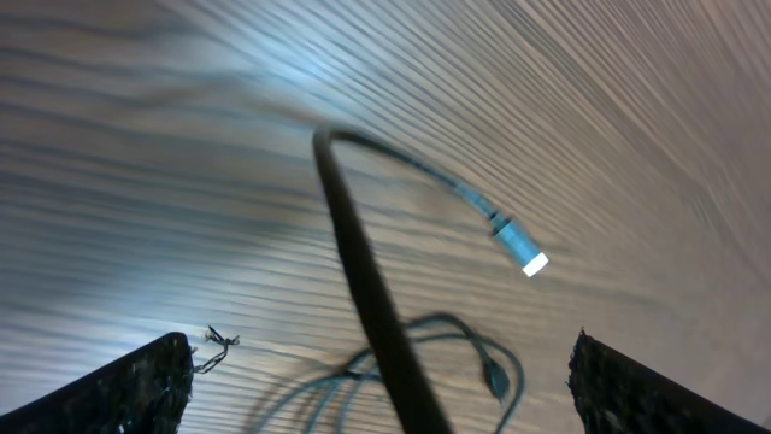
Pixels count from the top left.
What's the left-right separation from the fingertips to the black plug in centimeters? Count left as positive.
Answer:
-9
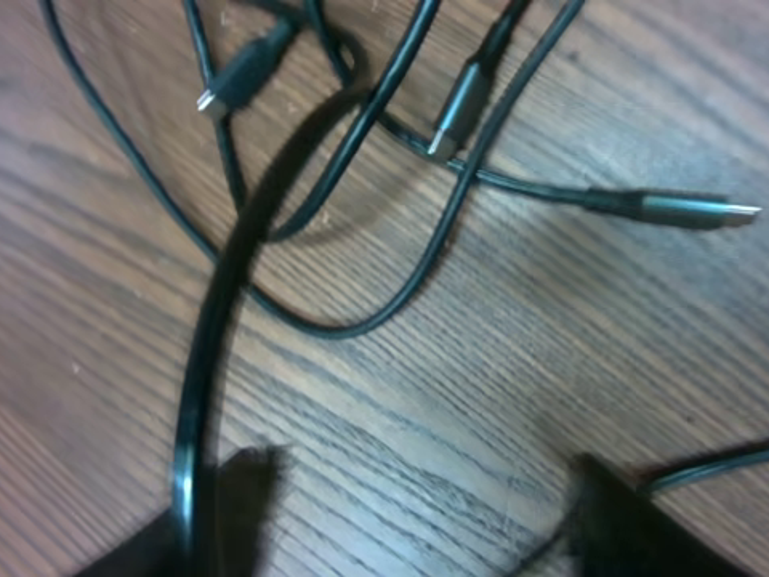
What's the left-right separation from the fingertips to the black plug near (244, 77) in centimeters? Use signs: + is left.
Answer:
6
